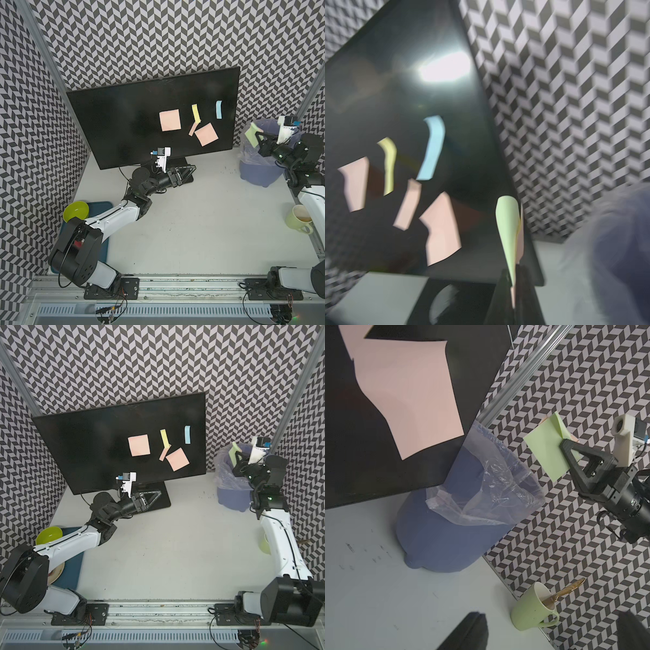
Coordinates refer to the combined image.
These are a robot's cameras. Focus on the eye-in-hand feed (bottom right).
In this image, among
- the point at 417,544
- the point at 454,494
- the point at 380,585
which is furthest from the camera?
the point at 417,544

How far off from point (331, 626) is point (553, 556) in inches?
21.47

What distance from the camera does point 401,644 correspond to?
37.6cm

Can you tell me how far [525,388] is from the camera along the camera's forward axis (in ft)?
2.262

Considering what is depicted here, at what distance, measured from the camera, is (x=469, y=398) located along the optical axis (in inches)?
10.54

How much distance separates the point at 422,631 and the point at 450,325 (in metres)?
0.431

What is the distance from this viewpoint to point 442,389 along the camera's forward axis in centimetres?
20.7

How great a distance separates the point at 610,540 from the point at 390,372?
0.661 m

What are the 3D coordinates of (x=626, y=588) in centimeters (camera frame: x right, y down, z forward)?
(42.4, 29.2, 59.1)

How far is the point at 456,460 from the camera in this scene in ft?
1.225

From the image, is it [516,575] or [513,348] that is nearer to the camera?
[513,348]

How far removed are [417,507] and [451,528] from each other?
7.4 cm

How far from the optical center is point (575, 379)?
2.052ft

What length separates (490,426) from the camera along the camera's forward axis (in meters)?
0.748

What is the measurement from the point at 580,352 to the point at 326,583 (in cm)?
76.0

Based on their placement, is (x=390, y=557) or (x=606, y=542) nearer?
(x=390, y=557)

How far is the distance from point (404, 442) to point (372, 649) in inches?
12.27

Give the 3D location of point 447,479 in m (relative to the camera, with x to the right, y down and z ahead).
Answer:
(-0.061, -0.011, 0.388)

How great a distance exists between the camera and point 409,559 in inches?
19.29

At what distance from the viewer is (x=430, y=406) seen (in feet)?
0.666

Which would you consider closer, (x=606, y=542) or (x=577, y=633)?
(x=606, y=542)

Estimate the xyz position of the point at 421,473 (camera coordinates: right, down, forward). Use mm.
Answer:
(-75, -15, 288)

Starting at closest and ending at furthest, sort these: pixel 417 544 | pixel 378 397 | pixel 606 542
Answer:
pixel 378 397 → pixel 417 544 → pixel 606 542
